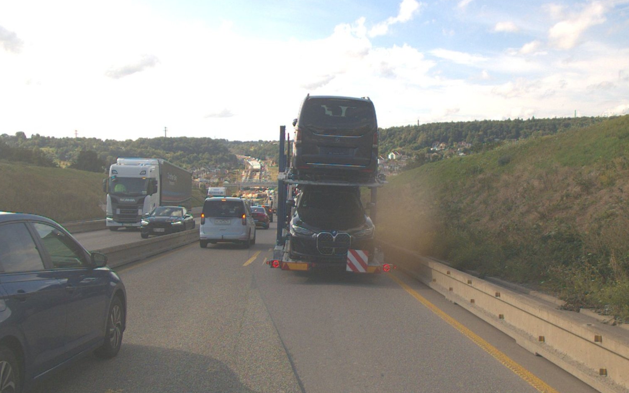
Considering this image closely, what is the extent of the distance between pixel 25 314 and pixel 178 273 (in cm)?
1123

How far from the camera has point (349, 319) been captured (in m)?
9.53

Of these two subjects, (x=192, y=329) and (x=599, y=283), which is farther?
(x=599, y=283)

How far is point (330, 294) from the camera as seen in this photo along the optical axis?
12.4 metres

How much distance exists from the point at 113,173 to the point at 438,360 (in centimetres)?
3364

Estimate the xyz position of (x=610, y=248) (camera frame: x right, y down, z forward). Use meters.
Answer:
(5.48, 0.93, 12.40)

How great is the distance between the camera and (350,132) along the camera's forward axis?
14.1 meters

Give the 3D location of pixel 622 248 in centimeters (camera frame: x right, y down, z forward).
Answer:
(551, 89, 1197)

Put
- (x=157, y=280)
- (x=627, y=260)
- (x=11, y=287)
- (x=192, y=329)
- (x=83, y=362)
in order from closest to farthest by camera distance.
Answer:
(x=11, y=287)
(x=83, y=362)
(x=192, y=329)
(x=627, y=260)
(x=157, y=280)

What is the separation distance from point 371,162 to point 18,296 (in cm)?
1027

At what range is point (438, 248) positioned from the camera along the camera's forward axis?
21379 millimetres

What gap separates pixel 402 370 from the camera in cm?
645

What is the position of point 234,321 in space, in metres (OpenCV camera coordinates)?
(-1.10, 1.63, 9.27)

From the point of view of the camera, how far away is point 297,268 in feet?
45.0

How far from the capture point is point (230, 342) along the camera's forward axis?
7817 mm

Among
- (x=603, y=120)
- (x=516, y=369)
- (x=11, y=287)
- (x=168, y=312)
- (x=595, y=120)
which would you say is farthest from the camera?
(x=603, y=120)

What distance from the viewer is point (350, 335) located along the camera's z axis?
828cm

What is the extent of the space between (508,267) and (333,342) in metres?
8.02

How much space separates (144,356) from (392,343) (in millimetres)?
2803

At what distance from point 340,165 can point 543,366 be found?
806 centimetres

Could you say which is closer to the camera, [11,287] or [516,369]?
[11,287]

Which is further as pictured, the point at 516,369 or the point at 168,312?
the point at 168,312

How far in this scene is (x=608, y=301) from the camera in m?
10.00
